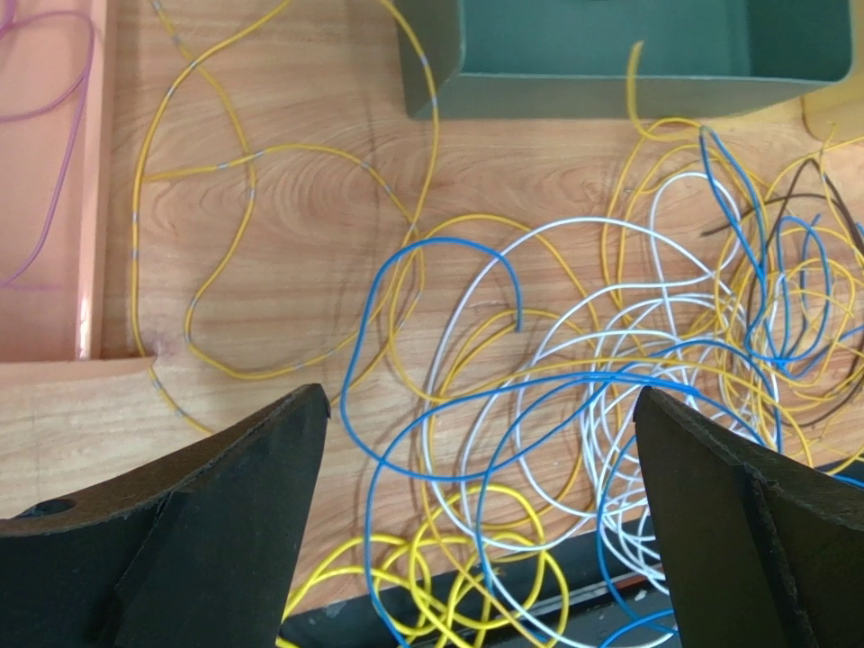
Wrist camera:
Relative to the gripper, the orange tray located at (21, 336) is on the left.
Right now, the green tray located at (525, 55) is 184 mm from the gripper tips.
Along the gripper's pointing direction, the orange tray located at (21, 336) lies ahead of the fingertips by 41 mm.
